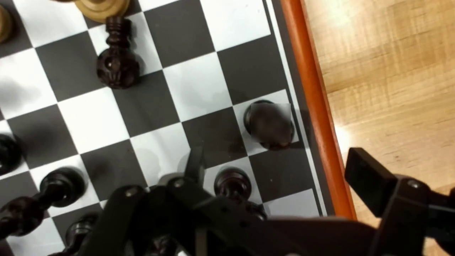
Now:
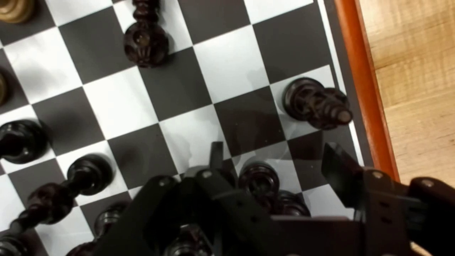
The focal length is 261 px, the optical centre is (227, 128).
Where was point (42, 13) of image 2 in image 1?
[20, 35]
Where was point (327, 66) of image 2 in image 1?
[284, 90]
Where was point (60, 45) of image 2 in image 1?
[36, 65]
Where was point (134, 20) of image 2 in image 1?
[107, 46]
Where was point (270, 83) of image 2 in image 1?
[233, 104]
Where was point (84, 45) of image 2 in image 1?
[59, 66]
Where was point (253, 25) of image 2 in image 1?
[217, 52]
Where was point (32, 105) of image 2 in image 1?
[7, 120]
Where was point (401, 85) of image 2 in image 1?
[351, 107]
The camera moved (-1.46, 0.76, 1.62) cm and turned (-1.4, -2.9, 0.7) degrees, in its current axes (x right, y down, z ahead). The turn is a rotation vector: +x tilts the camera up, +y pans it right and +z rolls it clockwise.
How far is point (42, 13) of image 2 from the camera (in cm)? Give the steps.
Match in image 1: (20, 35)
Lens distortion: small
Without the rotation = (20, 35) rotated by (1.4, 2.9, -0.7) degrees = (38, 34)
Disparity in y = 34 - 13 = 21 px
Pixels from centre = 34 - 128 = -94 px
Depth = (focal length * move down - pixels from centre * move ahead) / disparity = (261 * 0.76 - (-94) * 1.62) / 21 = (198.36 - (-152.28)) / 21 = 350.64 / 21 = 16.7 cm
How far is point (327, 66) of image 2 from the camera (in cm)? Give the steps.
Match in image 1: (284, 90)
Lens distortion: small
Without the rotation = (284, 90) rotated by (1.4, 2.9, -0.7) degrees = (298, 82)
Disparity in x = 298 - 327 = -29 px
Pixels from centre = 298 - 227 = 71 px
Depth = (focal length * move right - pixels from centre * move ahead) / disparity = (261 * (-1.46) - 71 * 1.62) / (-29) = (-381.06 - 115.02) / (-29) = -496.08 / (-29) = 17.1 cm
